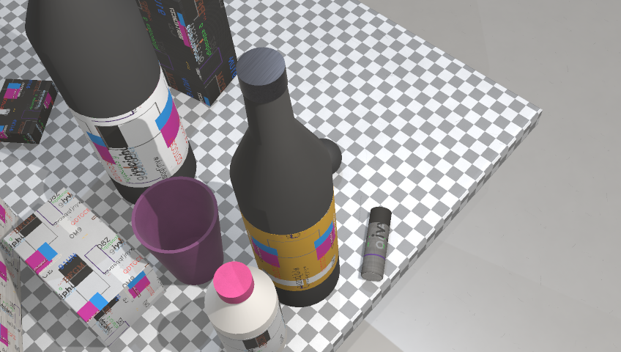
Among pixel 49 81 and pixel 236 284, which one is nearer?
pixel 236 284

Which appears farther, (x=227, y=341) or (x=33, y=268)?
(x=33, y=268)

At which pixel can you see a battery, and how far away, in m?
(376,244), 0.672 m

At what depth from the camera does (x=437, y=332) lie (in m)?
1.52

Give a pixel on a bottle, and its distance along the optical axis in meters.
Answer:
(245,309), 0.555 meters

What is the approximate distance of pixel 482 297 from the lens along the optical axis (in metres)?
1.56

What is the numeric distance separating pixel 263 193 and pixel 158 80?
0.594ft

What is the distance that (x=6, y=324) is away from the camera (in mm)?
639

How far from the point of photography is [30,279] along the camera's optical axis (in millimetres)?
701

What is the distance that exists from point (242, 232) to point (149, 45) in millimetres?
213

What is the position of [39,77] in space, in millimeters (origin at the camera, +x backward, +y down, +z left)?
(-838, -116, 318)

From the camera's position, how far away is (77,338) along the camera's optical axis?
2.185 feet

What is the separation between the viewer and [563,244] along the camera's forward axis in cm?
160.9

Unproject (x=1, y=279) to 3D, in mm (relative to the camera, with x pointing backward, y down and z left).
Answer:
(-654, 95, 283)

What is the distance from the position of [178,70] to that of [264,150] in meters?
0.33

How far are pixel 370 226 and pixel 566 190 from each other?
1.14 meters

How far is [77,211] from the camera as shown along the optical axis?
0.66 meters

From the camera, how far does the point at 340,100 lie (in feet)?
2.59

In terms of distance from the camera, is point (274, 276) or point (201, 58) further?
point (201, 58)
